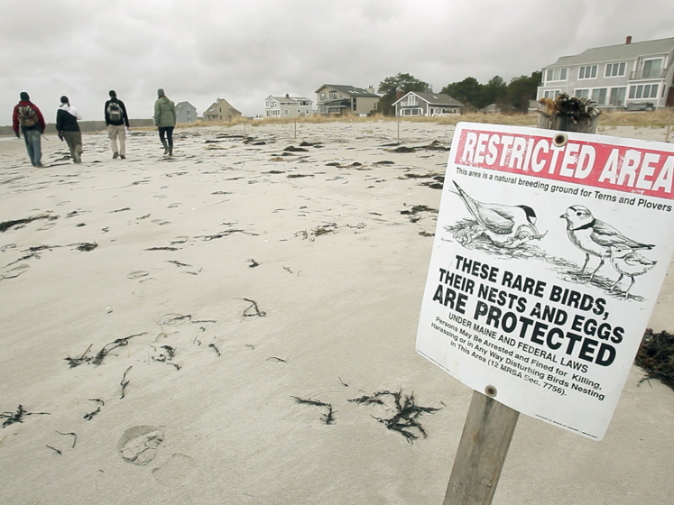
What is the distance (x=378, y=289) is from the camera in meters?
3.23

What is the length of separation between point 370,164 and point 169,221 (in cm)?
503

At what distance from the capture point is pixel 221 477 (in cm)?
174

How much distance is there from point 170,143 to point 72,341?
1001 centimetres

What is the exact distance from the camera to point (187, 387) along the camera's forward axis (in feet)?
7.35

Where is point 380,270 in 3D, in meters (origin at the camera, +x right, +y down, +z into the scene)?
(0.38, 0.15, 3.57)

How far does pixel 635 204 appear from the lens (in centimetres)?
91

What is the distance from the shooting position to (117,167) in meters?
10.0

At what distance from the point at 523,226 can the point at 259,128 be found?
25.3m

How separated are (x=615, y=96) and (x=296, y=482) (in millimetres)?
50300

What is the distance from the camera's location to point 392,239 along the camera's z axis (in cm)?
427

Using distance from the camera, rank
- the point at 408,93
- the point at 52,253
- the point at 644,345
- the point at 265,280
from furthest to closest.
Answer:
1. the point at 408,93
2. the point at 52,253
3. the point at 265,280
4. the point at 644,345

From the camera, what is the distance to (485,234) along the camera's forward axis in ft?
3.65

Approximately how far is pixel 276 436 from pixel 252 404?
10.3 inches

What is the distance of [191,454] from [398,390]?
107 centimetres

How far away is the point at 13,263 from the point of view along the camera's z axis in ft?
12.9

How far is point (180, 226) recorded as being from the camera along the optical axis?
483 centimetres

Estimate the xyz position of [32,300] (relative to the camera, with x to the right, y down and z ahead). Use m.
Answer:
(-2.42, 0.38, 3.20)

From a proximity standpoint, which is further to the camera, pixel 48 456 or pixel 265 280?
pixel 265 280

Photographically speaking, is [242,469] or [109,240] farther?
[109,240]

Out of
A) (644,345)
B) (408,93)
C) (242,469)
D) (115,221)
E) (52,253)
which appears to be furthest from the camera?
(408,93)

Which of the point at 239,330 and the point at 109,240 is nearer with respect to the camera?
the point at 239,330

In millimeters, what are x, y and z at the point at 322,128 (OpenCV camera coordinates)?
(-736, -6305, 20618)
